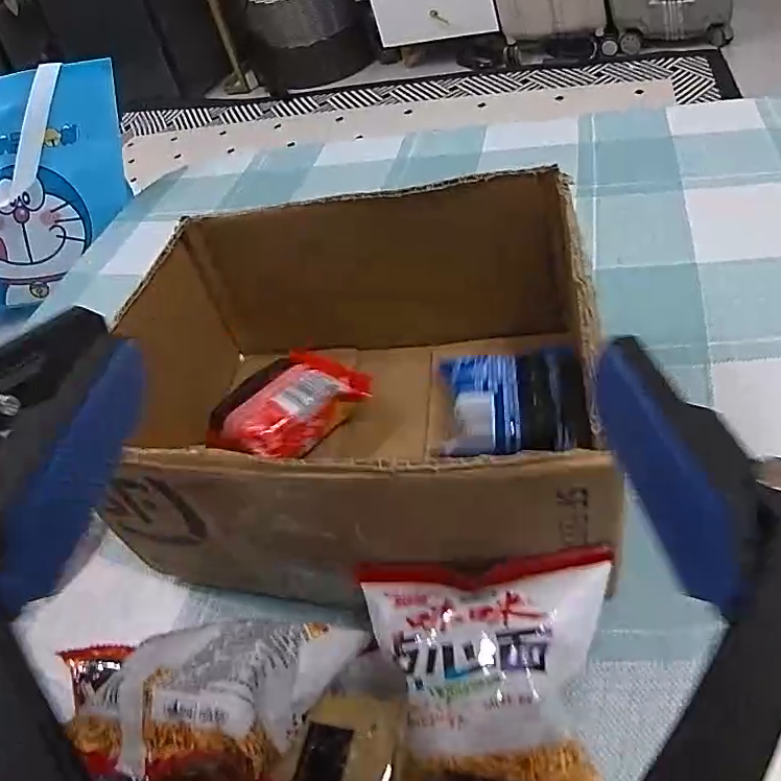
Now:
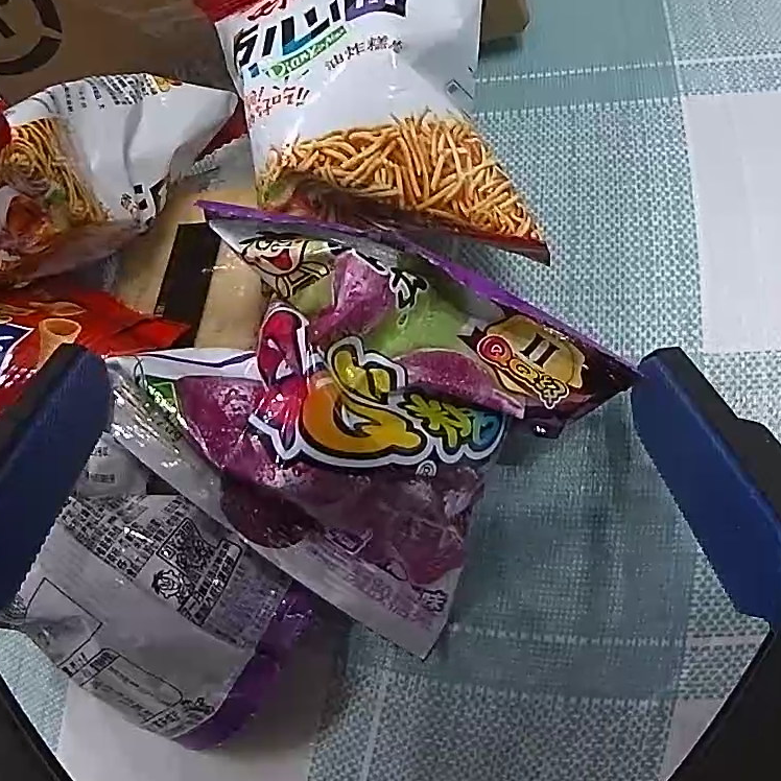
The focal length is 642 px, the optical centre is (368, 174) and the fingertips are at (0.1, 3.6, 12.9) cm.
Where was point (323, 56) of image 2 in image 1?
[479, 695]
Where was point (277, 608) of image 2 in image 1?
out of view
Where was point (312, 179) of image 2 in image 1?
[462, 773]
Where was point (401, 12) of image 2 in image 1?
[543, 667]
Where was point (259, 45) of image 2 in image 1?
[422, 660]
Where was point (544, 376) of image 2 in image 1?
out of view
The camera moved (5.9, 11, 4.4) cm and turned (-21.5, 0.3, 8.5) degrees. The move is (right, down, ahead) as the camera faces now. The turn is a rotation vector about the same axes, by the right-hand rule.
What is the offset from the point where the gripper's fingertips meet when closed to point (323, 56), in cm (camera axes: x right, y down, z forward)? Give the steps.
In image 1: (479, 695)
Lens distortion: too large to triangulate
Estimated depth ≈ 13.9 cm
Right of the camera = (x - centre x) * depth / focal length = (323 - 368) * 13.9 / 642 = -1.0 cm
Down from the camera = (y - centre y) * depth / focal length = (56 - 174) * 13.9 / 642 = -2.6 cm
Offset = (right, down, depth) - fingertips = (-1.0, -2.6, 13.9) - (0.1, 3.6, 12.9) = (-1.1, -6.2, 1.0) cm
Between the fingers? no
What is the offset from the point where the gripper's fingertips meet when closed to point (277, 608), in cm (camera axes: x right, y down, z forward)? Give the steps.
In image 1: out of view, so can't triangulate
Estimated depth ≈ 11.3 cm
Right of the camera ≈ -2.0 cm
Down from the camera ≈ 9.2 cm
Offset = (right, down, depth) - fingertips = (-2.0, 9.2, 11.3) - (0.1, 3.6, 12.9) = (-2.1, 5.6, -1.6) cm
Between the fingers? no
